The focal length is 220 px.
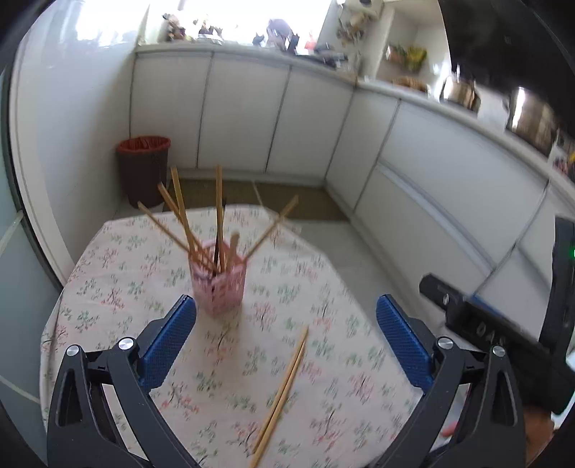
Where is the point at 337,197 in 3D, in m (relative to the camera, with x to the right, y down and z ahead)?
(0.310, -0.239, 1.328)

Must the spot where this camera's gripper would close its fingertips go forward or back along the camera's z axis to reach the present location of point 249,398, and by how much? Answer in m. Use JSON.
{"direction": "forward", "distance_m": 0.125}

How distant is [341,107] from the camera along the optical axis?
110.8 centimetres

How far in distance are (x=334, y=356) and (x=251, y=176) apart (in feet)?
3.735

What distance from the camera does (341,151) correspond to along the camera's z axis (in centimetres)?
123.3

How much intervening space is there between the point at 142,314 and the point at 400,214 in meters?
0.937

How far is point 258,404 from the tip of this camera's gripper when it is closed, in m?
0.244

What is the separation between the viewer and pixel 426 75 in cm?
102.4

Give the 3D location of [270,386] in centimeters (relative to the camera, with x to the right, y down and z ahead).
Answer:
(-2.6, 22.7, 27.8)

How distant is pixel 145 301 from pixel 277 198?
0.990m

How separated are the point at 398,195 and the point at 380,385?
773 millimetres

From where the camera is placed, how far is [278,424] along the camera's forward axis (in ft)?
0.758

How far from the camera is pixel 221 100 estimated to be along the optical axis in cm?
92.4

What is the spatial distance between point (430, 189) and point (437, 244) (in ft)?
0.680

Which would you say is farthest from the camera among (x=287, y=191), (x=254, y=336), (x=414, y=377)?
(x=287, y=191)

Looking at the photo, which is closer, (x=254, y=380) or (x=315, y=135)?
(x=254, y=380)

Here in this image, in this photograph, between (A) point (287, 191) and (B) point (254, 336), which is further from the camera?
(A) point (287, 191)

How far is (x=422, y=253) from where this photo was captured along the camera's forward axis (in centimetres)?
74.5

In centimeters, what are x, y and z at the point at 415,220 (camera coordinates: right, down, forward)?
(50.9, -6.2, 77.7)

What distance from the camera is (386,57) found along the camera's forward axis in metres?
1.079

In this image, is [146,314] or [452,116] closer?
[146,314]

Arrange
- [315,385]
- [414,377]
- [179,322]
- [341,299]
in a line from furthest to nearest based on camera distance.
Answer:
1. [341,299]
2. [315,385]
3. [179,322]
4. [414,377]

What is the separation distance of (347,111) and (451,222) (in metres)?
0.888

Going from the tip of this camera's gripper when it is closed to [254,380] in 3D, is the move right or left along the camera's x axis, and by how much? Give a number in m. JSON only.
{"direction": "left", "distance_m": 0.049}

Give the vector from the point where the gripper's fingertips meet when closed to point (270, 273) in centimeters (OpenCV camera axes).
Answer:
(-3.6, 4.4, 33.0)

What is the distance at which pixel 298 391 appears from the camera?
0.920 ft

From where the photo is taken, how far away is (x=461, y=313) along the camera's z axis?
10.4 centimetres
